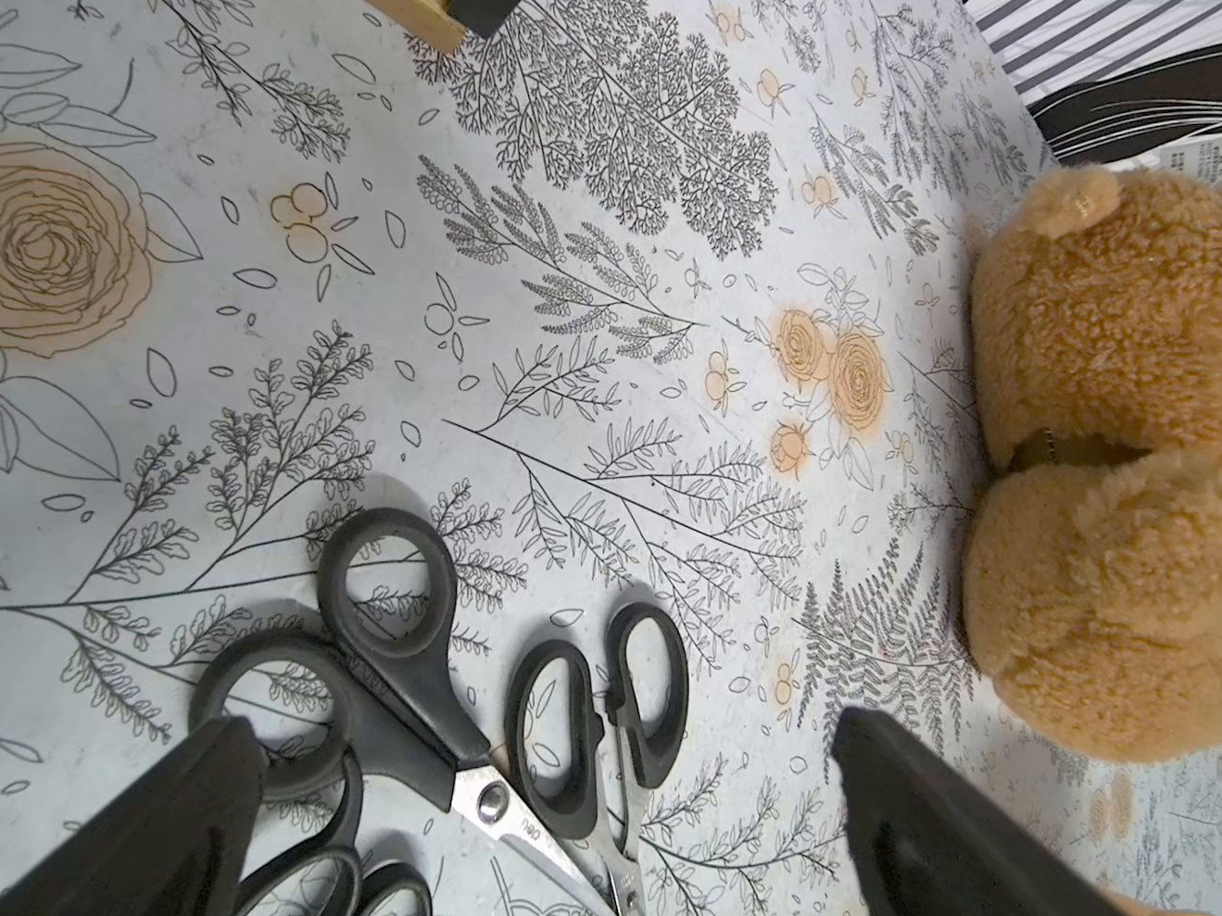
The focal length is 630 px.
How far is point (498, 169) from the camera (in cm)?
18.0
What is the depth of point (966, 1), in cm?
37.8
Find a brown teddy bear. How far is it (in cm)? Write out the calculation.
Location: (1187, 329)
Endpoints: (1101, 757), (1212, 188)
Span in pixels = sqrt((1212 - 1101)^2 + (757 - 188)^2) = 580 px
Real span: about 21.7 cm
Distance from the camera = focal length * real span / span in pixels = 630 * 21.7 / 580 = 23.6 cm
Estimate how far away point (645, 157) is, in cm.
21.2
